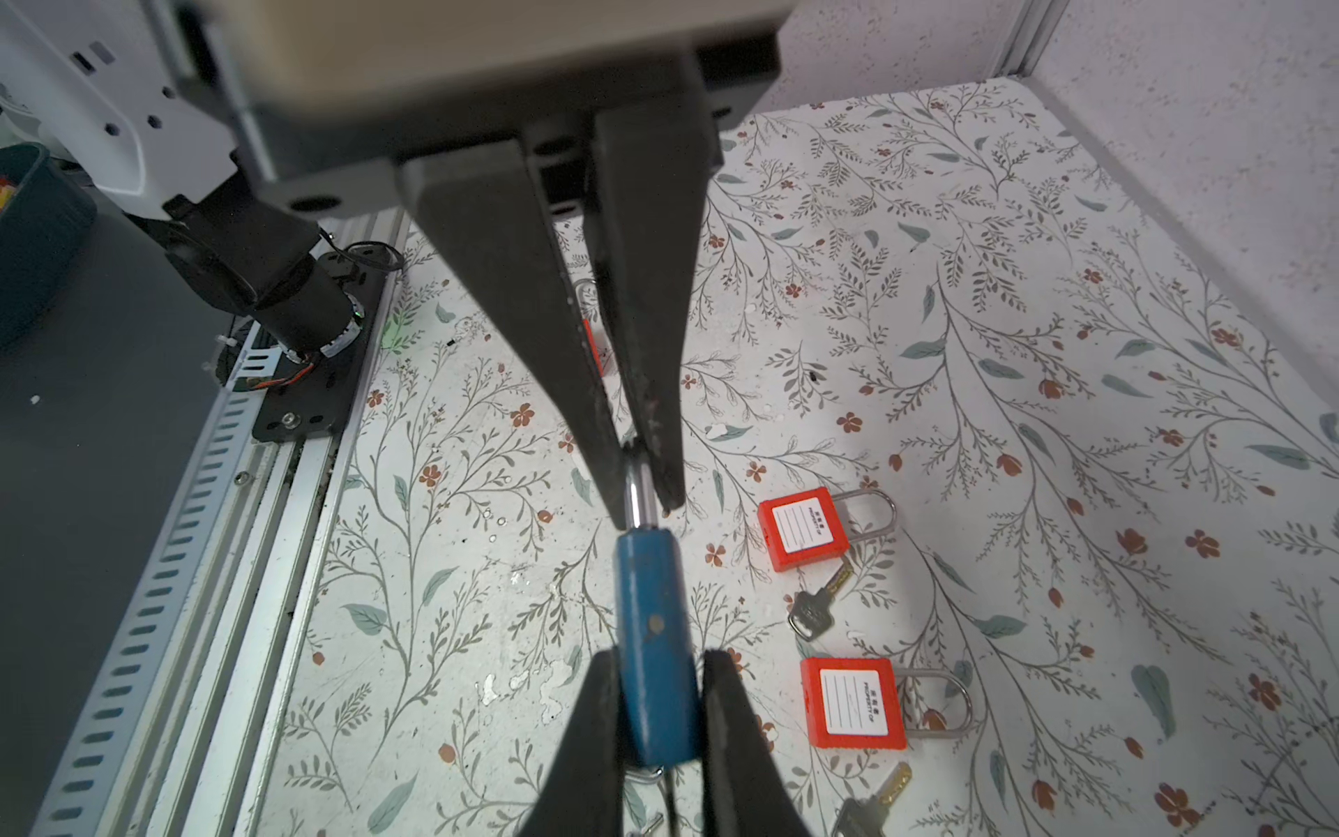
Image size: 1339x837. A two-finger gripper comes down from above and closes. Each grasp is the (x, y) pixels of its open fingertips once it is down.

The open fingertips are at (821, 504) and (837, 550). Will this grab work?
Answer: No

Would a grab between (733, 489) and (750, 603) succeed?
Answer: No

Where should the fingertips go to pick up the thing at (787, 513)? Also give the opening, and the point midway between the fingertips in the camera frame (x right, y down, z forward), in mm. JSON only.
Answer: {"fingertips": [[813, 481], [848, 576]], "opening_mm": 60, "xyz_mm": [107, 73, 304]}

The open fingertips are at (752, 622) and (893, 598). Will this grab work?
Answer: No

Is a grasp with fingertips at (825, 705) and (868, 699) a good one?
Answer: No

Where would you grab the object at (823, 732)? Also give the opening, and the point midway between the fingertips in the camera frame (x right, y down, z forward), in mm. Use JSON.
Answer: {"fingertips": [[784, 701], [910, 702]], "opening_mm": 68, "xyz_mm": [100, 152, 257]}

